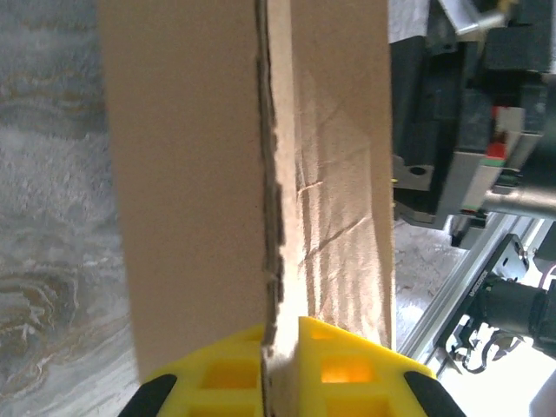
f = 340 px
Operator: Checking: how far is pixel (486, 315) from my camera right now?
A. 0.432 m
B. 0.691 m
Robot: A. 0.432 m
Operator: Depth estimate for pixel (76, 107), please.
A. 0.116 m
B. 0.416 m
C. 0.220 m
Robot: C. 0.220 m
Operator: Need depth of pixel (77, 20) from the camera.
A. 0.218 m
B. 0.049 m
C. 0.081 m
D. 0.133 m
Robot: A. 0.218 m
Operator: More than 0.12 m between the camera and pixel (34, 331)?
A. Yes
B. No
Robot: A. Yes
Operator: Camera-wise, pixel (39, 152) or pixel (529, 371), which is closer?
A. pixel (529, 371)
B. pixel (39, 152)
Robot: B. pixel (39, 152)
